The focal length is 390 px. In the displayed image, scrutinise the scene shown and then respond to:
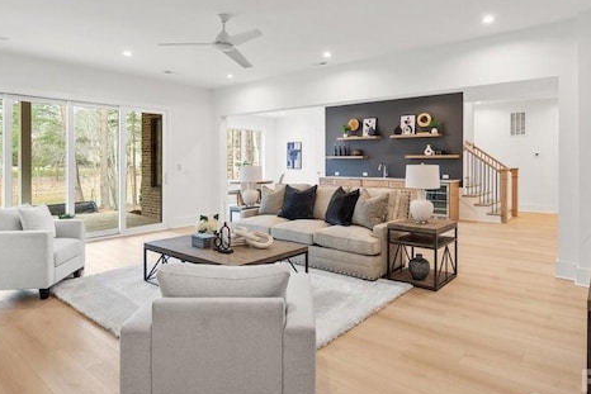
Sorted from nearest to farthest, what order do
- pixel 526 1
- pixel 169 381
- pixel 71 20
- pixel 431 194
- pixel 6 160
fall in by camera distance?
pixel 169 381
pixel 526 1
pixel 71 20
pixel 6 160
pixel 431 194

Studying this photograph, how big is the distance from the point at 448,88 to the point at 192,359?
4609 millimetres

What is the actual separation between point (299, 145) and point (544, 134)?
674cm

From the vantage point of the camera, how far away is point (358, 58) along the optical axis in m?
5.73

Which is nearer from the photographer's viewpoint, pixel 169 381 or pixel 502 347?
pixel 169 381

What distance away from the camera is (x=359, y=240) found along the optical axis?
4.06m

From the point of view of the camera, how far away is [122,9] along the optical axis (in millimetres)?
3901

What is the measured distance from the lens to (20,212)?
12.8ft

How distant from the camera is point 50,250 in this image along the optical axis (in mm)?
3671

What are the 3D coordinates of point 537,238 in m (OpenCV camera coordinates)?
(3.85, 0.66, 6.17)

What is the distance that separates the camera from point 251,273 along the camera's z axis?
171 centimetres

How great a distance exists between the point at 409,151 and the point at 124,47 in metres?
5.79

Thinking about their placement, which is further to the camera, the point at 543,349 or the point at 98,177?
the point at 98,177

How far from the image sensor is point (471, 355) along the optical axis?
2589 millimetres

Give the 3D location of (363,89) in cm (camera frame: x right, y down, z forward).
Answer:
(103, -164, 582)

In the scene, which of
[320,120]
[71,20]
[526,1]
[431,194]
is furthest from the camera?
[320,120]

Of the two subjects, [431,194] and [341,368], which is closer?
[341,368]

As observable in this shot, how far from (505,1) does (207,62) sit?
4.15 m

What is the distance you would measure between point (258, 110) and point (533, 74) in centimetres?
460

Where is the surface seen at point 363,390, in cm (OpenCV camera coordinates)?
(38, 107, 223)

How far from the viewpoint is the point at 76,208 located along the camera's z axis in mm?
6378

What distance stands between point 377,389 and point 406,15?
353 cm

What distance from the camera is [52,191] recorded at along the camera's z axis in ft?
20.0
